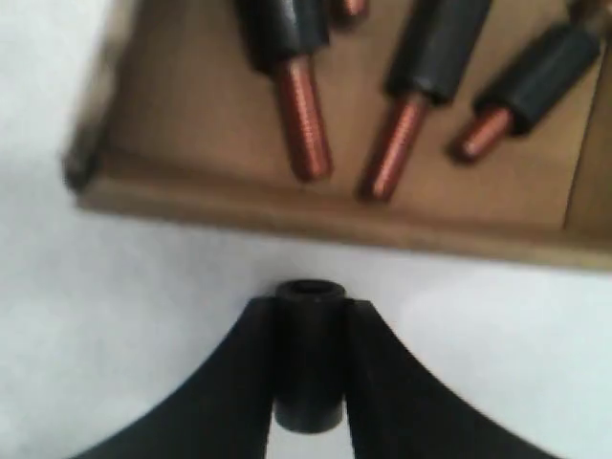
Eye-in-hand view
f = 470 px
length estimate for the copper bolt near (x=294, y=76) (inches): 1.1
